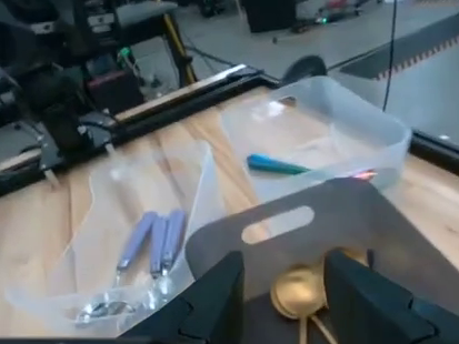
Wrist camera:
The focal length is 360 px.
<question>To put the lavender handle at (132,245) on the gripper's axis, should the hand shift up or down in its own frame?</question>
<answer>Down.</answer>
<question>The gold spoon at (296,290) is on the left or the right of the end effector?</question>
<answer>Right.</answer>
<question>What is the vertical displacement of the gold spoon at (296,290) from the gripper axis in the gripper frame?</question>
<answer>Down by 108 mm.</answer>
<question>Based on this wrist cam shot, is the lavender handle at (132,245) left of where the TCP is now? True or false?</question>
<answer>True.</answer>
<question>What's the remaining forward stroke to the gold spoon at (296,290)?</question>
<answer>About 143 mm.</answer>
